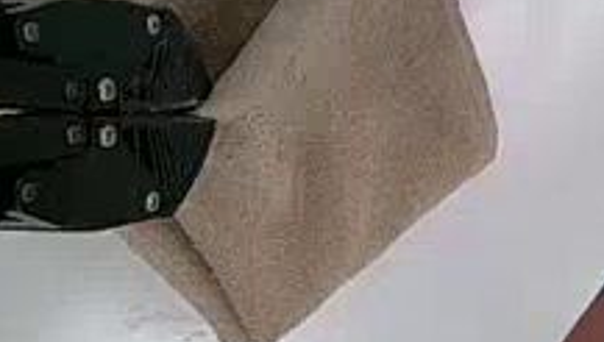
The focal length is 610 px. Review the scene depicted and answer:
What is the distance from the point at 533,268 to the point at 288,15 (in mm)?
312

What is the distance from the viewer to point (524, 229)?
0.448 meters

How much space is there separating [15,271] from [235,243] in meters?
0.095

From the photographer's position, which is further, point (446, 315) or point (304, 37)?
point (446, 315)

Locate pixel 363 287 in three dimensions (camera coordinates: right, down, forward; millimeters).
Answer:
(40, 74, 394)

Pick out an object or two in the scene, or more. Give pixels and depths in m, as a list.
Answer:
- towel (352, 126): 0.306 m

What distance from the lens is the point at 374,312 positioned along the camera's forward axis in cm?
40.5

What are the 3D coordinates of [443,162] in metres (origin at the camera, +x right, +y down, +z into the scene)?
(0.083, -0.005, 0.346)

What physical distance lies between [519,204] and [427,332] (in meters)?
0.114

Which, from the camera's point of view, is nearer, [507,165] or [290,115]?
[290,115]

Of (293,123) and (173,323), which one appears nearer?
(293,123)

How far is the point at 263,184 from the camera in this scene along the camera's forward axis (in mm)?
289

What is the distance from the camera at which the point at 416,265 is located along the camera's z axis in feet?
1.344

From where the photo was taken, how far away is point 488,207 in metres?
0.422

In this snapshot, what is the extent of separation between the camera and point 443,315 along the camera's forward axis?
43.8cm

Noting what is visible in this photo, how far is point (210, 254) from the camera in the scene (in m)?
0.294

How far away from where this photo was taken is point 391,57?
301mm

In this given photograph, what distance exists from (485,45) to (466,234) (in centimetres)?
13.6
